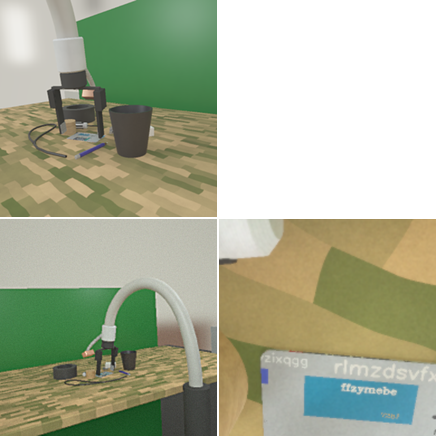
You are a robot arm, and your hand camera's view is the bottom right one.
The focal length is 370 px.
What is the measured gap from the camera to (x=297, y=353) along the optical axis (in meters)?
0.097

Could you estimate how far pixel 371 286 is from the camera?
88 mm

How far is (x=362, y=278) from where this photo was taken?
8.8cm

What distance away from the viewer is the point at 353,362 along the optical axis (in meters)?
0.096

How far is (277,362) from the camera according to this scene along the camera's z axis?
9.9cm

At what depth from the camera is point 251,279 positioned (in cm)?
9.1
